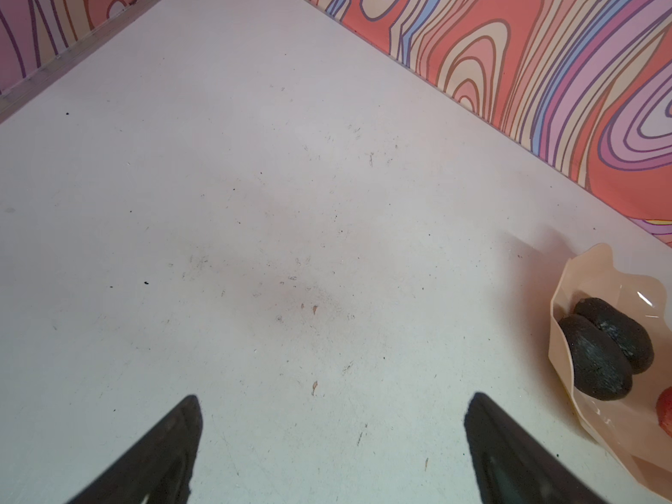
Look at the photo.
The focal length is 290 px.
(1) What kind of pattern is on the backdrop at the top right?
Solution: Swirling, wavy bands
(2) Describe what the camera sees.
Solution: A pale, scuffed flat surface fills most of the view, with a brightly patterned backdrop along the top. On the right, a bowl with a wavy rim holds a few items and is cut off by the edge of the photo. Two dark gripper fingers reach in from the bottom.
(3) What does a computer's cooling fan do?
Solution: It moves air through the computer to carry heat away from its parts.
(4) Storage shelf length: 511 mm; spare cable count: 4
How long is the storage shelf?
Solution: The storage shelf is 511 mm long.
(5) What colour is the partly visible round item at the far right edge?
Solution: Red
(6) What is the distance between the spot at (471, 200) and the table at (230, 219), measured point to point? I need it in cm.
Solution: 32.5
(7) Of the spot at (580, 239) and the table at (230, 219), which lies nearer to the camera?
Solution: table at (230, 219)
